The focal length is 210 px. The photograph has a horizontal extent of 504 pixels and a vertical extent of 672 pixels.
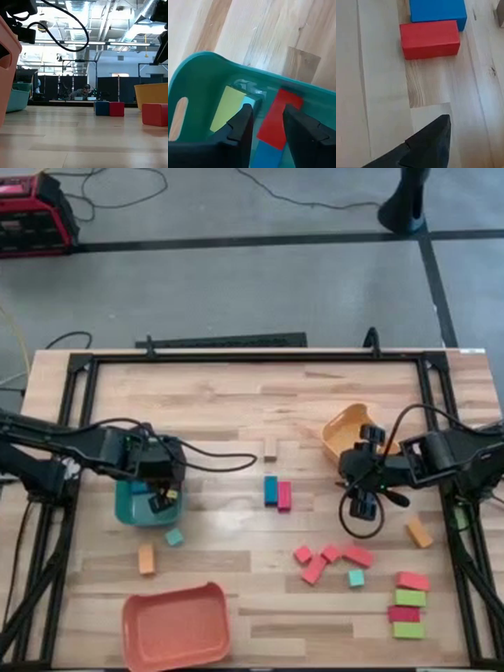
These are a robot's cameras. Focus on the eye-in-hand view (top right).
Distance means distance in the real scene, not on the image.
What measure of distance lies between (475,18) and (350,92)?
0.168 metres

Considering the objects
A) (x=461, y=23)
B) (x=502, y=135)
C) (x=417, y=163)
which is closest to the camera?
(x=417, y=163)

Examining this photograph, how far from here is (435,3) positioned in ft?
0.776

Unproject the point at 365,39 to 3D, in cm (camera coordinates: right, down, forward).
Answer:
(-5.9, -5.1, 26.1)

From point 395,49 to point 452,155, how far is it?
5.27 inches

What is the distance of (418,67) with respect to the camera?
248mm

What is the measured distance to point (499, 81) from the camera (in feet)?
0.778

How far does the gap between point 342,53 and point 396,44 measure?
5.6 centimetres

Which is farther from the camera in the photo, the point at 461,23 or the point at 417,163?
the point at 461,23

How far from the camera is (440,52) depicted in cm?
23.7

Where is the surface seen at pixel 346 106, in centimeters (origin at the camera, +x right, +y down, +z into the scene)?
(-7.2, 2.3, 24.0)

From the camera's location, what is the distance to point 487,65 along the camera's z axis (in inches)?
9.58

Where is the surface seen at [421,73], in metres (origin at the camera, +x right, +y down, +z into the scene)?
(0.003, -0.012, 0.246)

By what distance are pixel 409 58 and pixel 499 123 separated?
4.85 inches

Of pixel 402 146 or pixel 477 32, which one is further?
pixel 477 32

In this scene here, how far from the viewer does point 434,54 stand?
24.1 centimetres

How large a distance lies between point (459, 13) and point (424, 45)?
0.177ft

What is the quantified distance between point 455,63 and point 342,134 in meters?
0.138

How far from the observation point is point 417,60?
250 mm

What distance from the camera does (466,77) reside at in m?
0.241

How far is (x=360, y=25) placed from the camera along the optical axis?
10.46 inches

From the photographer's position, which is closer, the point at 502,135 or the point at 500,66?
the point at 502,135

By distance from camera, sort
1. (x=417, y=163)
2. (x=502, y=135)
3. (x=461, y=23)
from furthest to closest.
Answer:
(x=461, y=23), (x=502, y=135), (x=417, y=163)
